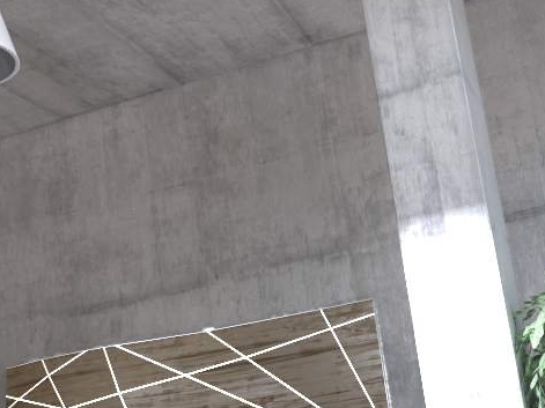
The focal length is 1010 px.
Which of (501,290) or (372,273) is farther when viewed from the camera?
(372,273)

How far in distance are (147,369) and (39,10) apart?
301 centimetres

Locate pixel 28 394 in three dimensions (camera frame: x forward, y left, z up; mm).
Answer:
(8749, 2125, -1664)

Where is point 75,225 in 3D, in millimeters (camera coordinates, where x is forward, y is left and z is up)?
(9317, 1804, -207)

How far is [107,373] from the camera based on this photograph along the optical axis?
852cm

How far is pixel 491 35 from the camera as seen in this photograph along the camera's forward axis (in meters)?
8.24

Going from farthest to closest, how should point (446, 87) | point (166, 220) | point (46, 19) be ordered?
1. point (166, 220)
2. point (46, 19)
3. point (446, 87)

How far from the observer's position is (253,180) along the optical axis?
8.73 meters

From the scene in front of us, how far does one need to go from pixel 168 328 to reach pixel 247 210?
48.2 inches

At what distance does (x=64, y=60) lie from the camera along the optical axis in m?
8.53

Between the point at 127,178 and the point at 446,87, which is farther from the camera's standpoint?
the point at 127,178

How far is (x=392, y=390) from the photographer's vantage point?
7834 mm

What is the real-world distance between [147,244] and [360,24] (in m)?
2.64

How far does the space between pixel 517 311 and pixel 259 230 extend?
4324mm

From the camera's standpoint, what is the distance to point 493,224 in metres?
4.49

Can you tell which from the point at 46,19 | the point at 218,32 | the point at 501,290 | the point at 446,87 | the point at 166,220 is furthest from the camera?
the point at 166,220

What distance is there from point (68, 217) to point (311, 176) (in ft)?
7.83

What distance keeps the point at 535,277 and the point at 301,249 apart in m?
1.92

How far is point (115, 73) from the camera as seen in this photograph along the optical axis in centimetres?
887

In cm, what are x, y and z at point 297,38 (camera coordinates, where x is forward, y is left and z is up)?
(867, -22, 139)

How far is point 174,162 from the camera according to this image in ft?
29.8

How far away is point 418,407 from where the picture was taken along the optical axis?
25.4ft
